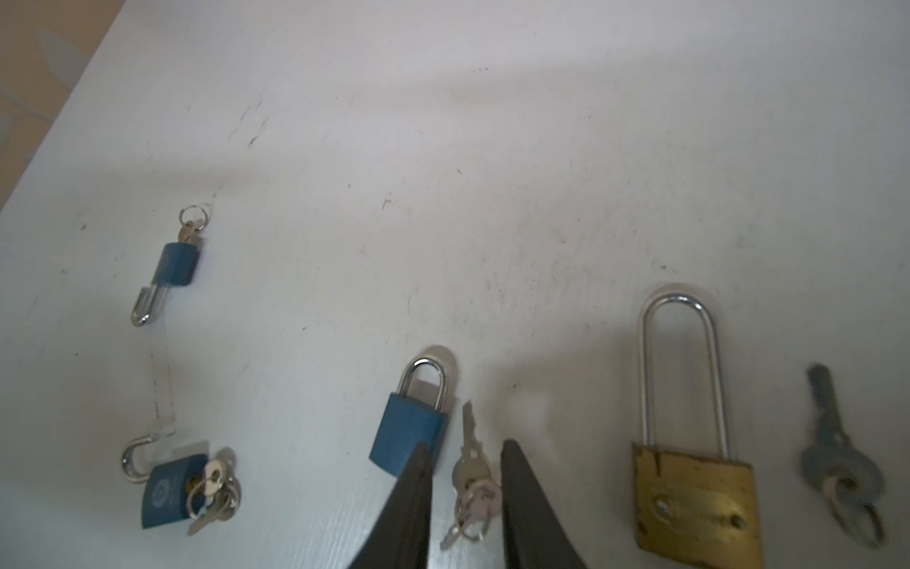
Sweeping the key @ (832, 457) farther from the shackle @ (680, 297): fingers go on which side of the key @ (832, 457), left or right, in the camera view?

left

Cutting a strip off one side of this photo to lose the latched blue padlock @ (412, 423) but keep the shackle, which side should I cut, left or right?

left

If the camera had to dodge the key @ (832, 457), which way should it dodge, left or right?

left

If this picture were rotated 90 degrees clockwise, which of the latched blue padlock or the shackle would be further left?

the latched blue padlock

